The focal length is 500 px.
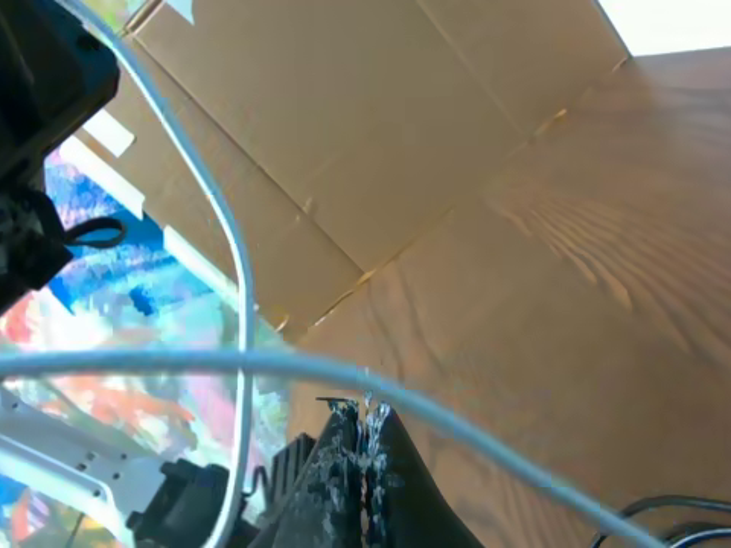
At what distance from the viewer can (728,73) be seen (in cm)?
60.1

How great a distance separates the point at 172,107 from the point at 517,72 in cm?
59.8

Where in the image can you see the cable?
[174, 363]

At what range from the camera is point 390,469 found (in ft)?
0.237

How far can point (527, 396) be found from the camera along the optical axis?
1.473 ft

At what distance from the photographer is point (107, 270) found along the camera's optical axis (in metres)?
0.935

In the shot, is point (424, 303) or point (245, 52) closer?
point (424, 303)

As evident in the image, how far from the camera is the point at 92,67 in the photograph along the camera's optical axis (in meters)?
0.159

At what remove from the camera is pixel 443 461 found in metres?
0.462

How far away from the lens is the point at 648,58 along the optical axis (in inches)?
31.43

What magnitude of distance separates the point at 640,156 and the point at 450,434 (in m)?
0.417

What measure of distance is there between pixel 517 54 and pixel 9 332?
1.098m

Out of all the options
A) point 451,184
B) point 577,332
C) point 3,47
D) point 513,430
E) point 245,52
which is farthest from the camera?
point 451,184

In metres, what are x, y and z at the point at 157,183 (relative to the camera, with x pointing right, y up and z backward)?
(-0.377, 0.164, -0.882)

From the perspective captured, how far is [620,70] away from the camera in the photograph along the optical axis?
33.09 inches

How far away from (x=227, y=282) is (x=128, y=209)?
225 mm

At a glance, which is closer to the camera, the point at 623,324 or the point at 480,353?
the point at 623,324

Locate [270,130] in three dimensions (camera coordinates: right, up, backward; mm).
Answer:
(-168, 254, -864)
